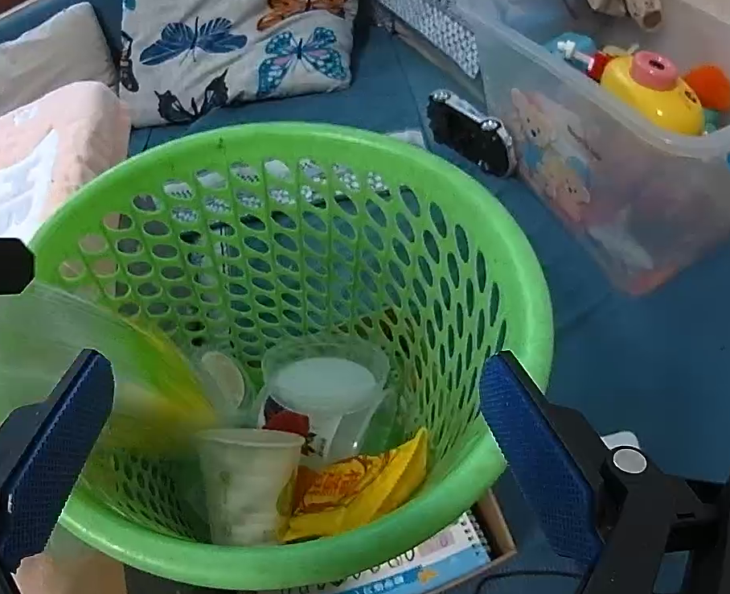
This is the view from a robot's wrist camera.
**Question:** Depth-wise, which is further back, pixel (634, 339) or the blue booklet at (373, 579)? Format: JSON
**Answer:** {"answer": "pixel (634, 339)"}

